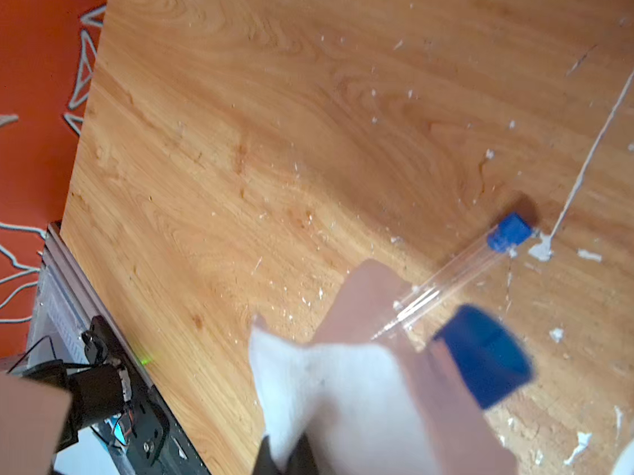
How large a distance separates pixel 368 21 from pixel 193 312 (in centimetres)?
30.5

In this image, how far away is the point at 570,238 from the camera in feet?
0.704

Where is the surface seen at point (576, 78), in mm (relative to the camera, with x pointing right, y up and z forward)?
(135, 78, 211)

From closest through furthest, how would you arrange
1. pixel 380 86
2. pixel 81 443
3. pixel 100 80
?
1. pixel 380 86
2. pixel 100 80
3. pixel 81 443

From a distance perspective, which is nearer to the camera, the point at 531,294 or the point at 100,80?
the point at 531,294

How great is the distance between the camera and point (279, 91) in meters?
0.322

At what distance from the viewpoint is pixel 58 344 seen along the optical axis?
0.614 m

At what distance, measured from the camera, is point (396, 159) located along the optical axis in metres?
0.266

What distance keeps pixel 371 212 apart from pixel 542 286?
0.366 ft

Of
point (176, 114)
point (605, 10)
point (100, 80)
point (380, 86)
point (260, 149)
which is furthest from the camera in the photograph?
point (100, 80)

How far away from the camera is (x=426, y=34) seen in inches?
9.96

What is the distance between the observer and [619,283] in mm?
204

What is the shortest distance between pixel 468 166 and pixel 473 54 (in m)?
0.062

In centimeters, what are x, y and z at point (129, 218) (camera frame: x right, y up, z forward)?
(-24.3, 2.3, 46.7)

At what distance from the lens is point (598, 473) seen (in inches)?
8.31

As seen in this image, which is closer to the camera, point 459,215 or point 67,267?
point 459,215

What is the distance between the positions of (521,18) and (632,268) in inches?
5.39

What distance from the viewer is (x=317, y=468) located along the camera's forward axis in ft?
0.269

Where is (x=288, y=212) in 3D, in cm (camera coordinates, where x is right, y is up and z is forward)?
(-2.6, 2.0, 32.1)

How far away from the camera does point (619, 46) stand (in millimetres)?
201

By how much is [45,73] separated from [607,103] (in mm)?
645

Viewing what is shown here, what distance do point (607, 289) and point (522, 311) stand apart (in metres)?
0.040

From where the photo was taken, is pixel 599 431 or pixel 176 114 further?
pixel 176 114
